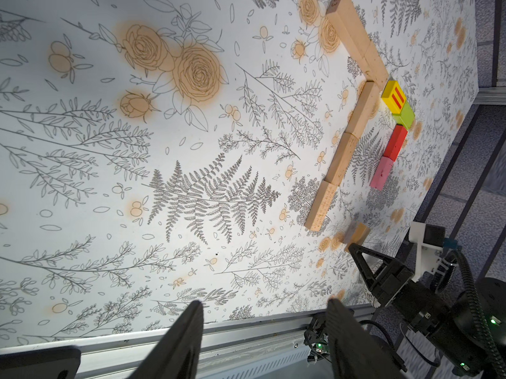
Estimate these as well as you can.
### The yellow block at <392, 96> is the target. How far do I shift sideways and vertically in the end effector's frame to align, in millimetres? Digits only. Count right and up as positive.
[+215, +56]

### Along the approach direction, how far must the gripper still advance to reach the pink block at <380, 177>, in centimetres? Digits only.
31.7

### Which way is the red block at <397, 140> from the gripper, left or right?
right

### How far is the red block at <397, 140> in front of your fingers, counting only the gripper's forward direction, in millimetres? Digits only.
340

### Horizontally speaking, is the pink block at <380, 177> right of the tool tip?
yes

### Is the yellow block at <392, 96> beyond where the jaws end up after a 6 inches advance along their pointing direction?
yes

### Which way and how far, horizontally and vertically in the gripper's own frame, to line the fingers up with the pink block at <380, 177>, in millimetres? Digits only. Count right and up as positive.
[+231, -81]

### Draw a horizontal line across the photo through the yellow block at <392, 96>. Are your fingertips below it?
yes

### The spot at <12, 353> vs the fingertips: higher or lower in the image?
lower

